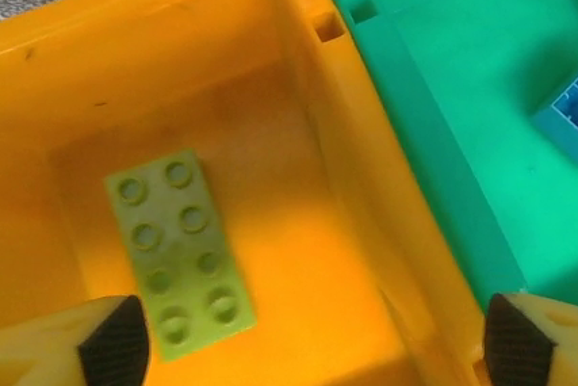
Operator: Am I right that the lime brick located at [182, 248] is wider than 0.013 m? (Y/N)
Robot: Y.
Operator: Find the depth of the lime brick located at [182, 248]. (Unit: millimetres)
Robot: About 174 mm.
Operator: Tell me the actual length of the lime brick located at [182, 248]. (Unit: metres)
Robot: 0.063 m.
